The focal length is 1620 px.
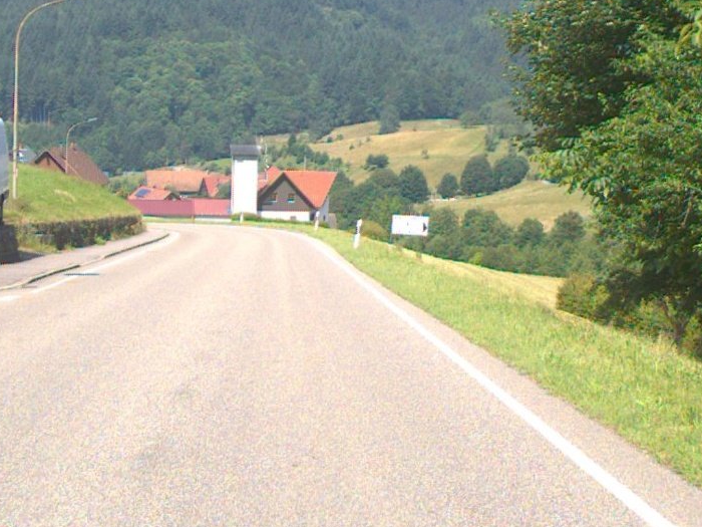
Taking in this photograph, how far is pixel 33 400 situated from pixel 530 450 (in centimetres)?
417

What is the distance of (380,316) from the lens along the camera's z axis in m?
22.7

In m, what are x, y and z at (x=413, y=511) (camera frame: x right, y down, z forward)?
(0.32, 1.19, 8.20)

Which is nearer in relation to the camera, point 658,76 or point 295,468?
point 295,468

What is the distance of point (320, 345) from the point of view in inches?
700

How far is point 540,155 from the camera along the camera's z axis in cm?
2357

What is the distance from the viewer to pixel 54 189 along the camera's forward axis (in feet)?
200

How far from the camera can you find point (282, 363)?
15.6m

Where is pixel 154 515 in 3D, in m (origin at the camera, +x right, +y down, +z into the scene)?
(-0.96, 1.18, 7.97)

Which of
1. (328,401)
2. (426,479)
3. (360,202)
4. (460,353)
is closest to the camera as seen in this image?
(426,479)

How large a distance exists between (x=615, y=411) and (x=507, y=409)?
0.83 m

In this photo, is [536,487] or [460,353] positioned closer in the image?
[536,487]

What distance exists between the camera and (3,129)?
135 ft

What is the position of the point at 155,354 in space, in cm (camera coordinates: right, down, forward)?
(-197, 88, 1639)

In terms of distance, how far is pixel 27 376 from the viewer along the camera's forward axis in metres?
14.0

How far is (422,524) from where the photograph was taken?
7929mm

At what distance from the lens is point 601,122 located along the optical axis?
24.5 meters

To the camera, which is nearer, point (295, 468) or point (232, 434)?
point (295, 468)

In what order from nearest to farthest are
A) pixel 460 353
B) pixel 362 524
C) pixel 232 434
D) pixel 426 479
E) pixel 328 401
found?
pixel 362 524, pixel 426 479, pixel 232 434, pixel 328 401, pixel 460 353

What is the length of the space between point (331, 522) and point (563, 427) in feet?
13.1

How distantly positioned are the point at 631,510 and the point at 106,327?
40.0 feet

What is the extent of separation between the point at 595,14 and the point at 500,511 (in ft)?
51.1

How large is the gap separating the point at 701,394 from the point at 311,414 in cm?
320
